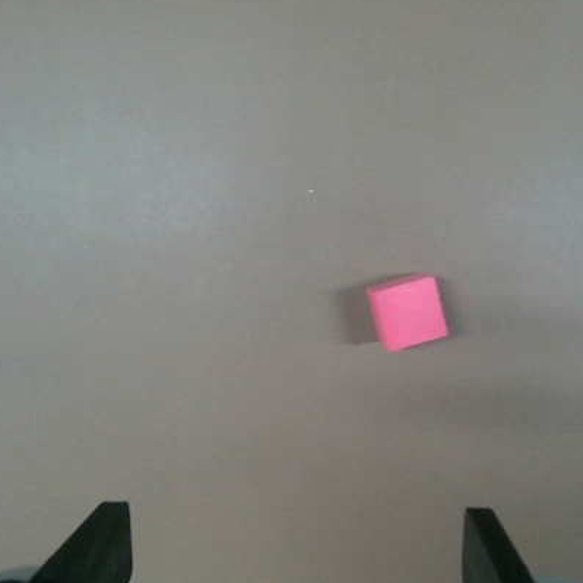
[request] What's the horizontal offset of the single red cube at pixel column 406, row 313 from the tool tip in this view, in mm? Number only. Positive means right.
[reply] 79
[request] Along the approach direction, how far must the gripper still advance to reach the single red cube at pixel column 406, row 313, in mm? Number only.
[reply] 380
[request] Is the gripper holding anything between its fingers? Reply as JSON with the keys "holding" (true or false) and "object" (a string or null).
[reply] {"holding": false, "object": null}
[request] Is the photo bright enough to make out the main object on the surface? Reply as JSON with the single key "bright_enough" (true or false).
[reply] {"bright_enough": true}
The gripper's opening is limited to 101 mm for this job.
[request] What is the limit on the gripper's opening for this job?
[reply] The gripper's opening is limited to 101 mm.
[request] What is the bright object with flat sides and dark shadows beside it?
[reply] A pink cube
